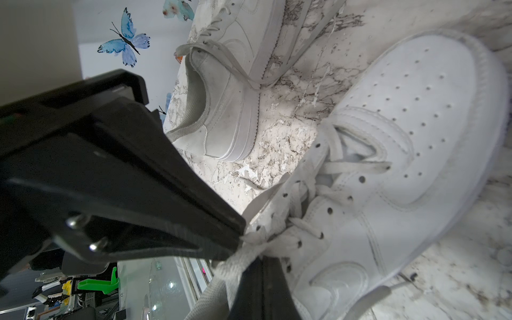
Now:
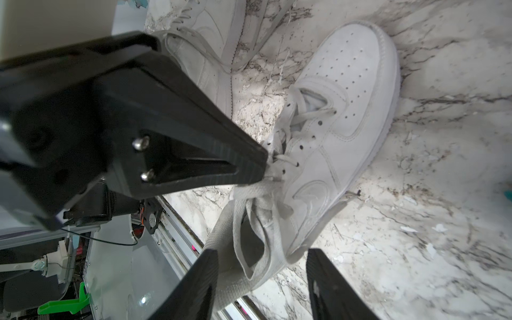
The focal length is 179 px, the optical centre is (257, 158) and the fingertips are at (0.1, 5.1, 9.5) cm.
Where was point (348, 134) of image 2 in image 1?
[407, 201]
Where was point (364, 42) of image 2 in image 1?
[448, 64]
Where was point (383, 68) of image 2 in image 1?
[481, 106]
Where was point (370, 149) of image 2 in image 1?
[442, 226]
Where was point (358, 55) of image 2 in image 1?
[434, 83]
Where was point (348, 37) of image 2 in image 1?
[419, 55]
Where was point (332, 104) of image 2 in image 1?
[385, 155]
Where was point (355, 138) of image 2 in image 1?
[419, 208]
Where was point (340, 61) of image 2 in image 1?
[402, 90]
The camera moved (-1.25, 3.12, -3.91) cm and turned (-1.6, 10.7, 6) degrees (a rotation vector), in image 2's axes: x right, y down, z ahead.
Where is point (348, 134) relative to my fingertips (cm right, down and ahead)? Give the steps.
Same point in image 1: (407, 201)
Lens distortion: small, but non-square pixels can throw off triangulation
Estimated depth ≈ 15.6 cm
Right of the camera = (x - centre x) × depth / focal length = (348 - 257) × 15.6 / 179 = 7.9 cm
Down from the camera = (y - centre y) × depth / focal length = (134 - 158) × 15.6 / 179 = -2.1 cm
Offset = (right, down, depth) - fingertips = (7.9, -2.1, 15.6) - (0.1, 5.1, 9.5) = (7.8, -7.2, 6.1) cm
If I closed now, would that point be between the fingertips? no
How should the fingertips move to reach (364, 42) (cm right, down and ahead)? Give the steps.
Same point in image 1: (448, 64)
Lens distortion: small
Corrected for the turn = (448, 64) rotated by (1.6, -10.7, -6) degrees = (381, 57)
Parallax in x = 381 - 364 = 17 px
Pixels from centre = 381 - 257 = 124 px
Depth = (focal length × move right - pixels from centre × move ahead) / parallax = (179 × (-1.25) - 124 × (-3.91)) / 17 = (-223.75 - (-484.84)) / 17 = 261.09 / 17 = 15.4 cm
Right of the camera ≈ 9.2 cm
Down from the camera ≈ -9.3 cm
Offset = (right, down, depth) - fingertips = (9.2, -9.3, 15.4) - (0.1, 5.1, 9.5) = (9.1, -14.4, 5.9) cm
If I closed now, would that point be between the fingertips? no
